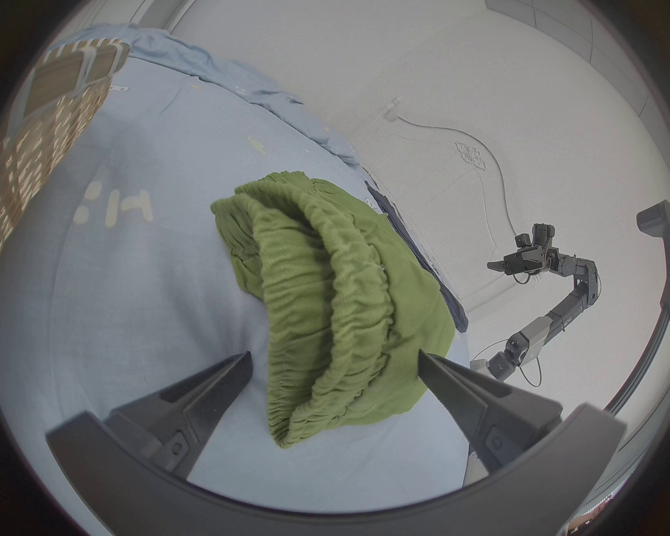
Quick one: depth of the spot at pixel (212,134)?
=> I'd say 0.160m.
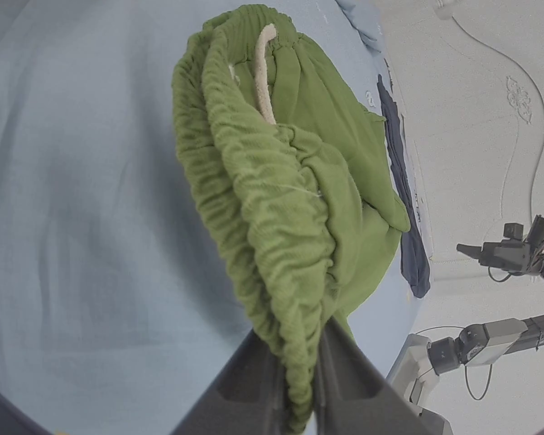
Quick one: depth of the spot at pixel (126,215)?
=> I'd say 0.097m.
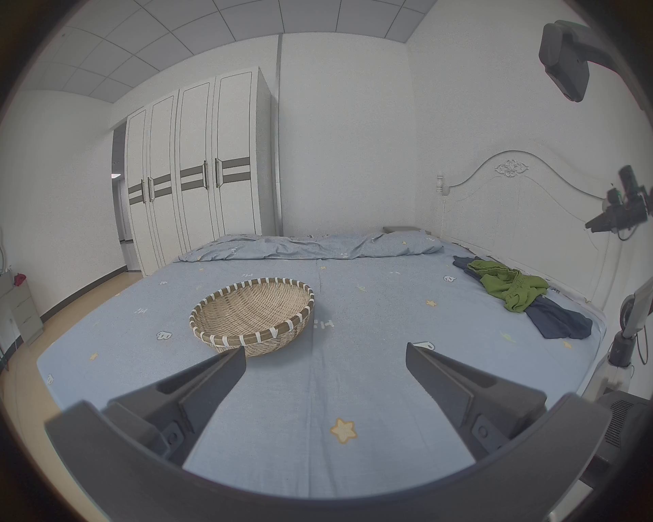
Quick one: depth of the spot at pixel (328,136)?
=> I'd say 1.615m.
